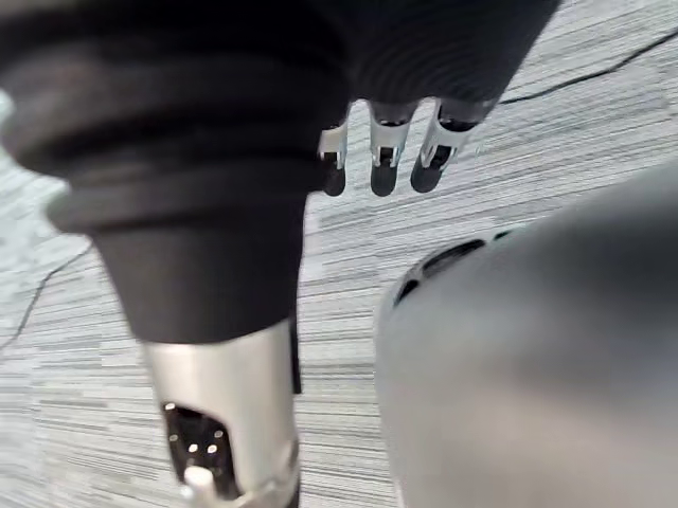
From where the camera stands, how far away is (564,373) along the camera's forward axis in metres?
0.090

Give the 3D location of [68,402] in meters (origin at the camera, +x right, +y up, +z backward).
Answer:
(-0.848, -0.443, -1.020)

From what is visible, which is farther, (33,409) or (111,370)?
(33,409)

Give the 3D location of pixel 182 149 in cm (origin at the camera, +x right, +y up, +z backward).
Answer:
(-1.9, 1.5, -4.1)

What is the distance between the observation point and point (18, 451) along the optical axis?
1.176 m

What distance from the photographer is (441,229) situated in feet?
1.984

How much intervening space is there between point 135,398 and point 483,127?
106.7cm

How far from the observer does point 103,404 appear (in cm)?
93.1

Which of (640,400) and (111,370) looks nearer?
(640,400)

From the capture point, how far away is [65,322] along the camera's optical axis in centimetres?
106.0

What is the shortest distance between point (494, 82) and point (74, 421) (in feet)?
4.483

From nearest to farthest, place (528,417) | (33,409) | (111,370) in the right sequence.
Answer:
1. (528,417)
2. (111,370)
3. (33,409)

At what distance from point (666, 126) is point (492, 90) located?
0.651 m

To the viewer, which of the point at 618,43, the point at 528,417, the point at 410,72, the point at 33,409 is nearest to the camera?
the point at 410,72

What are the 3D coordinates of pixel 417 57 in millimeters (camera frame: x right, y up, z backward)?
(17, 40, -61)

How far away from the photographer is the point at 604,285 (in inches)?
3.81

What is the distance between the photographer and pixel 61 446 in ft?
3.371

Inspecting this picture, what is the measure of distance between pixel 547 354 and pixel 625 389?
0.063 ft

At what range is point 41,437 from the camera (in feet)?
3.583

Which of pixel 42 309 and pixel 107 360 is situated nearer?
pixel 107 360

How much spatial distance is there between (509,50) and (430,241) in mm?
566

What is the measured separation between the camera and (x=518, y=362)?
0.099 m

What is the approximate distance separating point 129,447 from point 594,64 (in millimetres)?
1350
